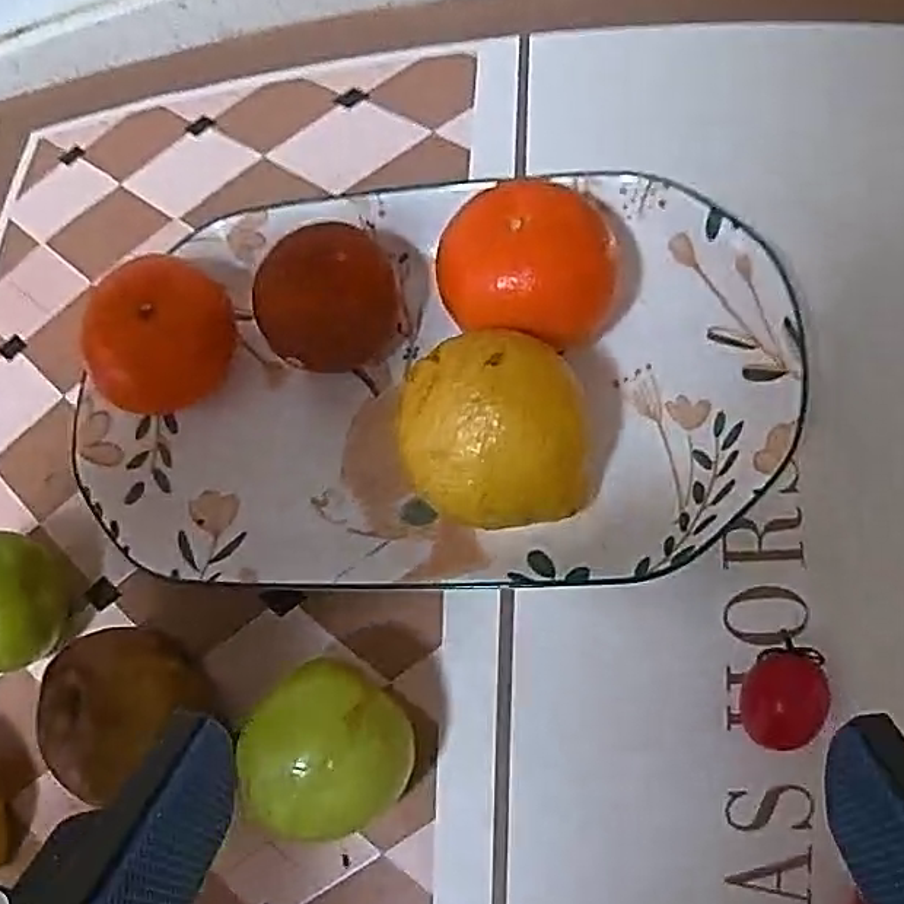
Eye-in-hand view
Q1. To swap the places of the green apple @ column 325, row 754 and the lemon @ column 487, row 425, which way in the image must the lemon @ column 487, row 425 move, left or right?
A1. left

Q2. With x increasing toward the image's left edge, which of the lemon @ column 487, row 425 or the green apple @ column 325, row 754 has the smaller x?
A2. the lemon

